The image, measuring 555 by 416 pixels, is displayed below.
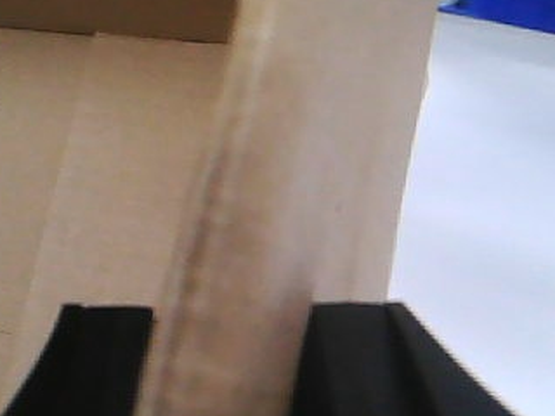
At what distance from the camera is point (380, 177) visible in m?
0.215

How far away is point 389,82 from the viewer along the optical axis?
0.577ft

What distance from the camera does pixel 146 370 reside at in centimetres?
8.1

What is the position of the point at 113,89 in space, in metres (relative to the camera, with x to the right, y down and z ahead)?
(-0.068, -0.049, 0.354)

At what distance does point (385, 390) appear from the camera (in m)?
0.092

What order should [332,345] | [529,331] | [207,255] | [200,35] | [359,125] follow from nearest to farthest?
[207,255] < [332,345] < [359,125] < [200,35] < [529,331]

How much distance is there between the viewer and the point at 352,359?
3.76 inches

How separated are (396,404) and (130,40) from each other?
0.943 ft

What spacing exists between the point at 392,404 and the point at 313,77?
3.5cm

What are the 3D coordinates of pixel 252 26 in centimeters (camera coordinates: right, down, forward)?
(-0.2, -1.7, 7.9)

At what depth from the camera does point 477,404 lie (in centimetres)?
8.6

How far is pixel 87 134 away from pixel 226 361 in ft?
0.942

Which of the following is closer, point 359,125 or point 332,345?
point 332,345

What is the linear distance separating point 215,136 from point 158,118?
273mm

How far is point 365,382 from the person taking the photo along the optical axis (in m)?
0.093

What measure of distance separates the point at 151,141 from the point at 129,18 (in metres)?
0.050

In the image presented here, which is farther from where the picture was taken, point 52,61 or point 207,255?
point 52,61

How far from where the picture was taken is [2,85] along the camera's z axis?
0.366 m

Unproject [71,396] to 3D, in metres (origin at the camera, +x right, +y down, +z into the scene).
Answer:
(-0.022, 0.020, 0.094)

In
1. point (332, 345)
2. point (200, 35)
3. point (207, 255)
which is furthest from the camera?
point (200, 35)

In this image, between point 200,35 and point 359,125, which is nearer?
point 359,125

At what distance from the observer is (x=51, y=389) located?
95mm
